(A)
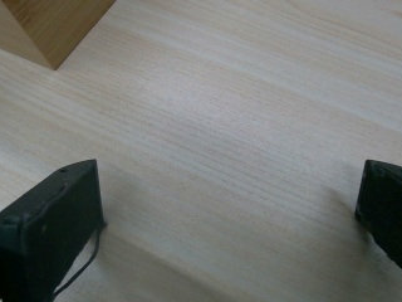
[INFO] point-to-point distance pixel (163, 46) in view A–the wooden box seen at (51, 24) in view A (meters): 0.047
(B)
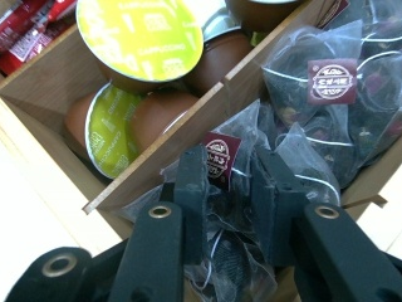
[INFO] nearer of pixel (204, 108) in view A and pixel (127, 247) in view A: pixel (127, 247) in view A
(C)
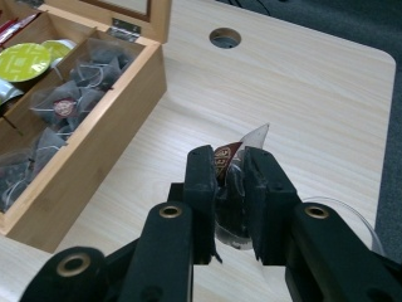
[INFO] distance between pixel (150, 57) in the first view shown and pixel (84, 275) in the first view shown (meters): 0.093
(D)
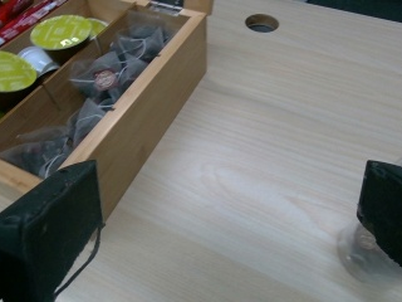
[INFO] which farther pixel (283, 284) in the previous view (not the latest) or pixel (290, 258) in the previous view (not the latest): pixel (283, 284) in the previous view (not the latest)
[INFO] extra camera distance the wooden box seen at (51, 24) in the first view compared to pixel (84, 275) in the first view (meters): 0.021
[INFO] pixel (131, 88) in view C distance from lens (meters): 0.278
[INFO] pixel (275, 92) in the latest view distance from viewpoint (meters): 0.316
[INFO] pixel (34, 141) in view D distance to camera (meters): 0.227
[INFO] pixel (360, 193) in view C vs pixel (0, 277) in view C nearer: pixel (0, 277) in view C
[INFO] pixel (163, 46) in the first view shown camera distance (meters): 0.129
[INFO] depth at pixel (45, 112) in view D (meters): 0.233
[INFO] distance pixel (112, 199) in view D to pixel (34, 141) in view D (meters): 0.080
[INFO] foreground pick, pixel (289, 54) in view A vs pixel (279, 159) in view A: pixel (279, 159) in view A
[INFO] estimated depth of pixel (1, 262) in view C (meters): 0.253
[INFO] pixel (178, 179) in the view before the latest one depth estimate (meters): 0.299
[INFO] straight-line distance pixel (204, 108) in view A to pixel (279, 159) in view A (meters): 0.037
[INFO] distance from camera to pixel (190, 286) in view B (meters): 0.096
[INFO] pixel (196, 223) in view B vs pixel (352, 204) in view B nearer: pixel (196, 223) in view B
